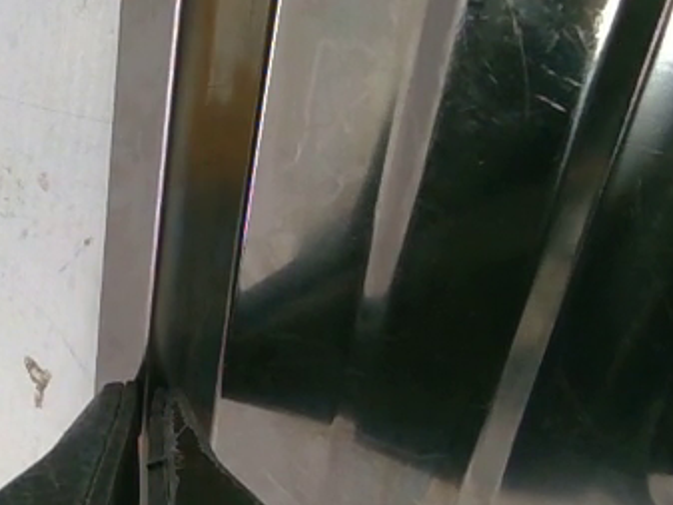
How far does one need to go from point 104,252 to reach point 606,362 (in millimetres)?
82

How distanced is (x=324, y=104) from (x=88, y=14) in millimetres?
44

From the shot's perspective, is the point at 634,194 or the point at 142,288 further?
the point at 142,288

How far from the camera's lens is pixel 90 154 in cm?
14.7

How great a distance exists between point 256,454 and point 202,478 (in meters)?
0.055

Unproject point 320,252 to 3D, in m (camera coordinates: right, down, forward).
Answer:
(-0.003, 0.000, 0.133)

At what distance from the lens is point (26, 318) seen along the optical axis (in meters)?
0.167

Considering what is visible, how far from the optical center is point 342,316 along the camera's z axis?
135 millimetres

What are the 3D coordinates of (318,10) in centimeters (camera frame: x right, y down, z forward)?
(-0.3, -3.3, 12.3)

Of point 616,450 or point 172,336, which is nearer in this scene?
point 616,450

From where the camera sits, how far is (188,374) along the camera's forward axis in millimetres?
151

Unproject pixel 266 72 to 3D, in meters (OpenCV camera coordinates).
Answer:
(-0.011, -0.026, 0.128)

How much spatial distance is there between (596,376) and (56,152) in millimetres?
95

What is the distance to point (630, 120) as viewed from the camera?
11.2 centimetres

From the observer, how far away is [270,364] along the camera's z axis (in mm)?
144

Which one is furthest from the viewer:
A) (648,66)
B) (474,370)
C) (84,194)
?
(84,194)

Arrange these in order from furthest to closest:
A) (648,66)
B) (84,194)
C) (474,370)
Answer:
(84,194)
(474,370)
(648,66)

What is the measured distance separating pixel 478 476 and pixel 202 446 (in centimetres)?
4.7

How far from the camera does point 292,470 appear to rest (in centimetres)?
15.0

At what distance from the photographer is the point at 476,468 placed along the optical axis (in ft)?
0.444

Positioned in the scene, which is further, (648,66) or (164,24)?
(164,24)

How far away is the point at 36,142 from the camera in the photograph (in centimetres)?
15.1

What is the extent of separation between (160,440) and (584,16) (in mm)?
75
